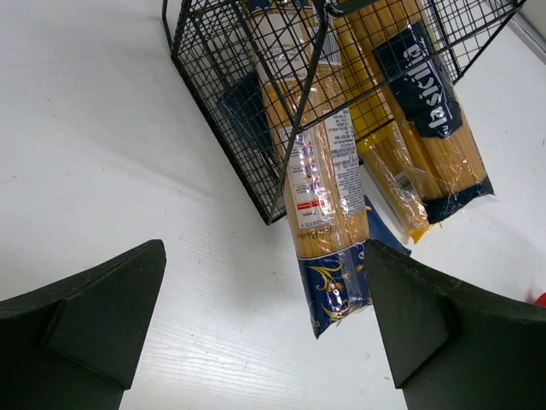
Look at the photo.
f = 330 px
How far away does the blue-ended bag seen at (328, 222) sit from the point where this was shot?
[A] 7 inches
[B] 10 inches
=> [B]
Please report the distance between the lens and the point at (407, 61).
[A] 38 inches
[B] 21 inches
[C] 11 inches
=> [C]
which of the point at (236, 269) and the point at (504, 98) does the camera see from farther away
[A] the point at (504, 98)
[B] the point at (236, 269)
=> [A]
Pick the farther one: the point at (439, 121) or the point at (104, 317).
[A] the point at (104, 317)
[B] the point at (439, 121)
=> [B]
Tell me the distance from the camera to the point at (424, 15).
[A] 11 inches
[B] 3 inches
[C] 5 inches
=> [A]
